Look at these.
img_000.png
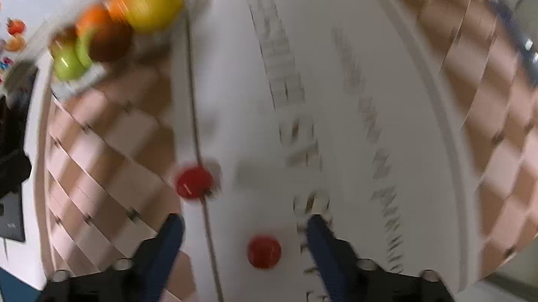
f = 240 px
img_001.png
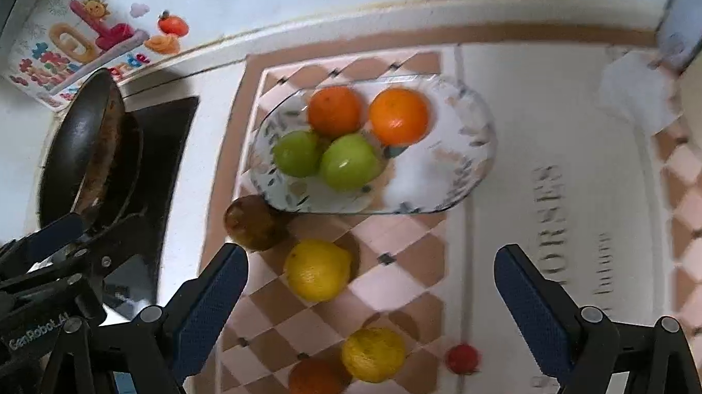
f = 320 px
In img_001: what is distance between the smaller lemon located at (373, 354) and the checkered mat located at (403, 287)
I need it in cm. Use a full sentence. In the real scene, the smaller lemon located at (373, 354) and the checkered mat located at (403, 287) are separated by 8.2 cm, point to point.
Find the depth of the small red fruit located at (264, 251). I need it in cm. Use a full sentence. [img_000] The depth of the small red fruit located at (264, 251) is 16.0 cm.
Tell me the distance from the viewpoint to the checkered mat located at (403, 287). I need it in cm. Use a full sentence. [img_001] The range from the camera to the checkered mat located at (403, 287) is 30.0 cm.
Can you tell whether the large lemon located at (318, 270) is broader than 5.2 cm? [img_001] yes
